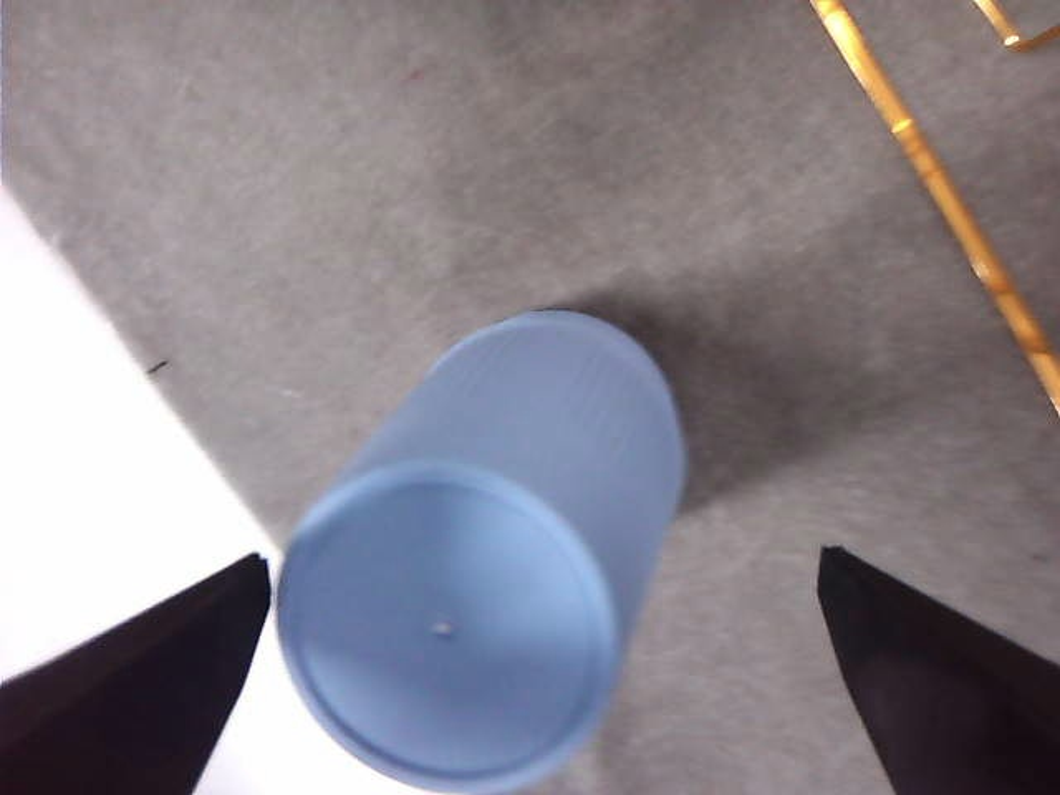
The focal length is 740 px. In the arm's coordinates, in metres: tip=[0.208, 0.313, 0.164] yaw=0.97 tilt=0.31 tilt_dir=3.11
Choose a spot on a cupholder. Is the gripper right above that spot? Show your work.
Cupholder: pixel (514, 448)
Going straight down, the gripper lands at: (549, 574)
Gap right in the image ~ -0.008 m
Gap up in the image ~ 0.020 m
Image right, in the arm's axes = (cos(yaw), sin(yaw)) = (cos(0.97), sin(0.97)) = (0.565, 0.825)
Image up, in the arm's axes = (-sin(yaw), cos(yaw)) = (-0.825, 0.565)
Move = gap right * image right + gap up * image up = -0.008 * (0.565, 0.825) + 0.020 * (-0.825, 0.565) = (-0.021, 0.005) m
Goal = tip + move = (0.208, 0.313) + (-0.021, 0.005) = (0.187, 0.318) m
Distance to move = sqrt((-0.021)**2 + 0.005**2) = 0.022 m
Lined up (within 0.02 m)? 0.022 >= 0.02, so no
